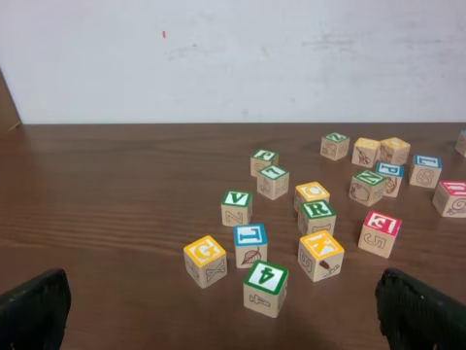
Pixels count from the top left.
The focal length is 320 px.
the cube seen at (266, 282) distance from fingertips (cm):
17.6
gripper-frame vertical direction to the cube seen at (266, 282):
down
